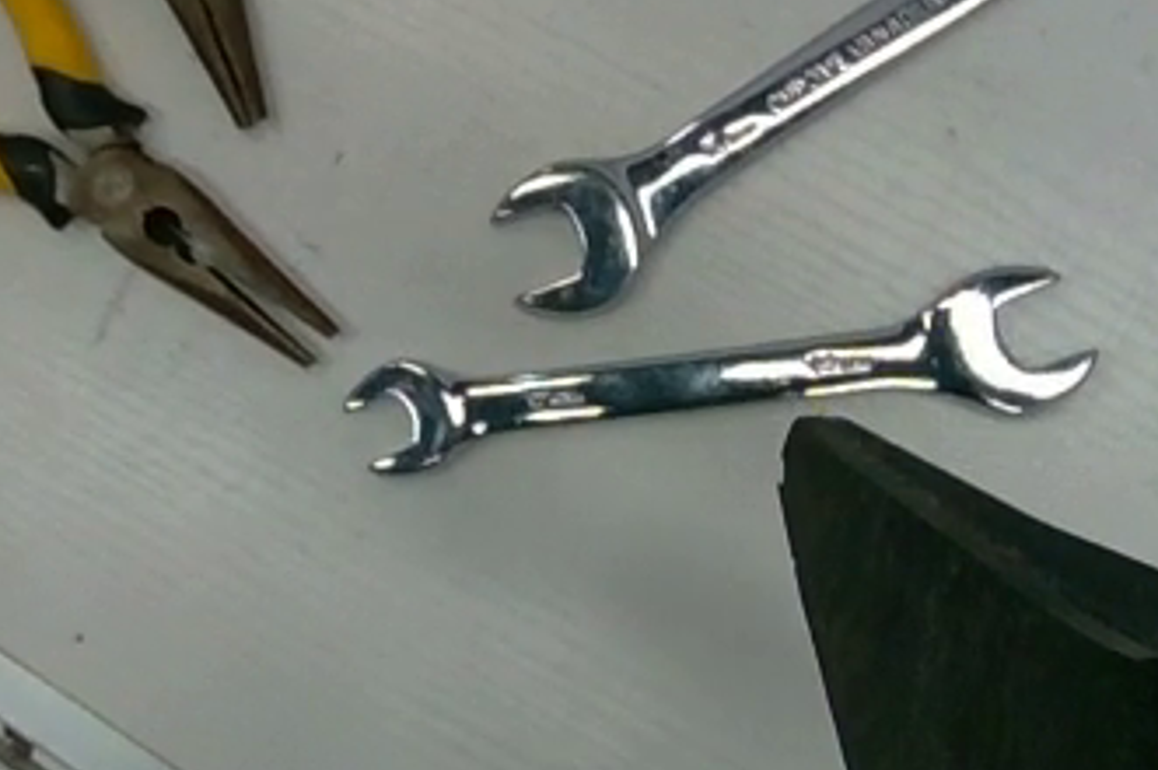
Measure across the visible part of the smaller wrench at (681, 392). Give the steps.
Physical size ≈ 12.1 cm
Opposite edges: (412, 435), (1003, 341)
Size in the image = √((1003 − 412)² + (435 − 341)²) = 598 px
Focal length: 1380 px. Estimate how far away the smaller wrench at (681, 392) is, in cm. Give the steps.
Distance = focal length × physical size ÷ size in the image = 1380 × 12.1 ÷ 598 = 27.9 cm
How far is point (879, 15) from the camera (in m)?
0.285
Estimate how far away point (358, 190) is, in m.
0.308
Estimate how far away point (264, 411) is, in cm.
30.7
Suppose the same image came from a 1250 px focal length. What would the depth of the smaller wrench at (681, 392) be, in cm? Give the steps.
Distance = focal length × physical size ÷ size in the image = 1250 × 12.1 ÷ 598 = 25.3 cm
